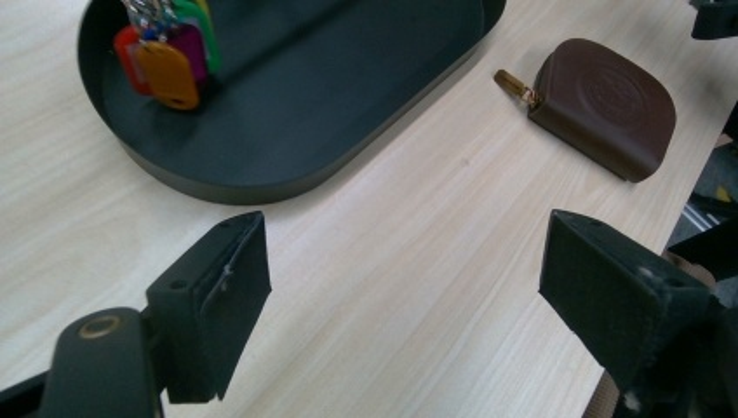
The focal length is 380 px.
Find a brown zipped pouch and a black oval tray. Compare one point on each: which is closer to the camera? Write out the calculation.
Brown zipped pouch: at (610, 103), depth ≈ 27.1 cm
Black oval tray: at (288, 164), depth ≈ 22.0 cm
Depths: 22.0 < 27.1
Closer: black oval tray
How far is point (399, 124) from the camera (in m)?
0.249
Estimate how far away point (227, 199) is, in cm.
19.5
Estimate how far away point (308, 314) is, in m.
0.197
